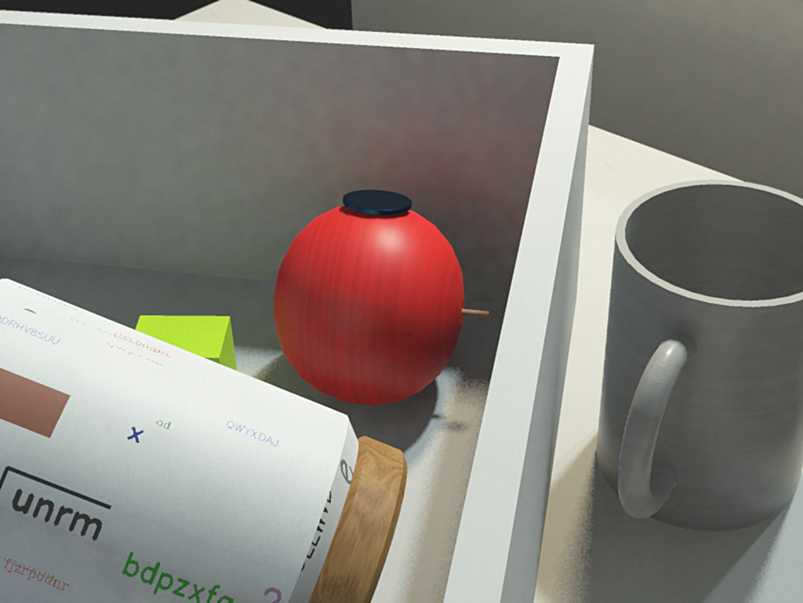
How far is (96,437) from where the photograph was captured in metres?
0.31

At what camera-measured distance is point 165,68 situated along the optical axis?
1.667 feet

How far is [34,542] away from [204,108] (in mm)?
251

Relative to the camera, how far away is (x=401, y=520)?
444 mm

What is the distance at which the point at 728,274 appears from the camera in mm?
459

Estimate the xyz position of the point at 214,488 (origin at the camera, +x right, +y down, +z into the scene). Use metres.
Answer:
(-0.046, 0.046, 0.312)

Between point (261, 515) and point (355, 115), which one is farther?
point (355, 115)

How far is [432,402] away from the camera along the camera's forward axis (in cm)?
49.4

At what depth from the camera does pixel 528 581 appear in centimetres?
37.0

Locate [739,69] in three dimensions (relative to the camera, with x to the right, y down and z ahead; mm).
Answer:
(198, -136, 740)

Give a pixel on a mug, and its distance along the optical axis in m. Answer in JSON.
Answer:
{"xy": [715, 349], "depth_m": 0.393}

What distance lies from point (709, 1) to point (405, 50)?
316mm

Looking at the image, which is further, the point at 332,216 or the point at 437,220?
the point at 437,220

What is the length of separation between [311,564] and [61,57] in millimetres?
284

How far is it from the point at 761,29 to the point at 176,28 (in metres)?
0.37

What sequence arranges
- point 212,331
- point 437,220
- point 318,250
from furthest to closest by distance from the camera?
point 437,220, point 212,331, point 318,250

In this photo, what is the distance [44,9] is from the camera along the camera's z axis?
8.594ft

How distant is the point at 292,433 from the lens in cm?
32.9
